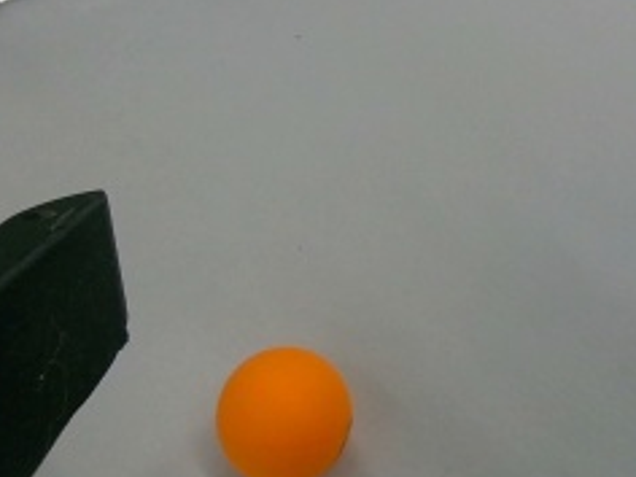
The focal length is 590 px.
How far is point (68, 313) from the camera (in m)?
0.073
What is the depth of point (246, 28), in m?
0.340
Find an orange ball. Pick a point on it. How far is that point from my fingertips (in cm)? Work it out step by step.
Where the fingertips would meet: at (414, 254), depth ~ 11.2 cm
Orange ball: at (284, 419), depth ~ 16.2 cm
Ahead = object depth - fingertip depth = 16.2 - 11.2 = 5.0 cm
Right of the fingertips ~ -3.2 cm
Down from the fingertips ~ 4.8 cm
Total distance = sqrt(ahead**2 + right**2 + down**2) = sqrt(5.0**2 + (-3.2)**2 + 4.8**2) = 7.6 cm
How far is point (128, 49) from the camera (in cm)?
32.3
